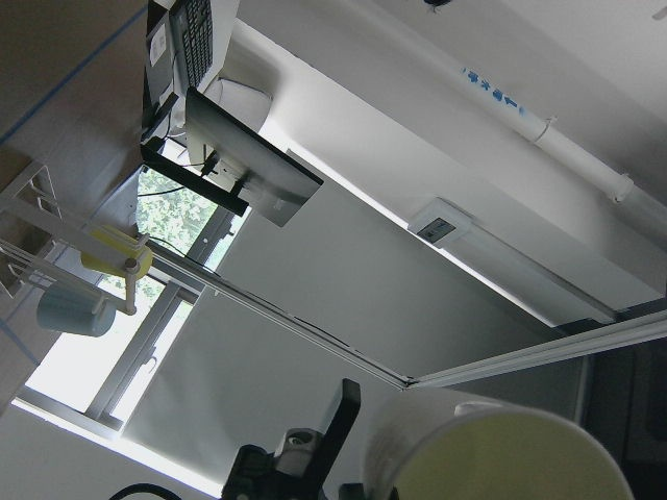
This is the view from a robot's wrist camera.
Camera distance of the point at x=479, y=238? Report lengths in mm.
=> That's 2721 millimetres.
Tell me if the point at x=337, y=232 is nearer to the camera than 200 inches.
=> yep
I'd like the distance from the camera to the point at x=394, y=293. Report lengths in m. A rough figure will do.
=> Approximately 2.84 metres.
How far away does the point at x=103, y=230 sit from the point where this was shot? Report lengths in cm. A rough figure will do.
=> The depth is 65 centimetres.
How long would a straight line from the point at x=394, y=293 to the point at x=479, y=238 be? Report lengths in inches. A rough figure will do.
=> Roughly 23 inches in a straight line.
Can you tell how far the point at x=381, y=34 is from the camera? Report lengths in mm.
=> 2309 millimetres.
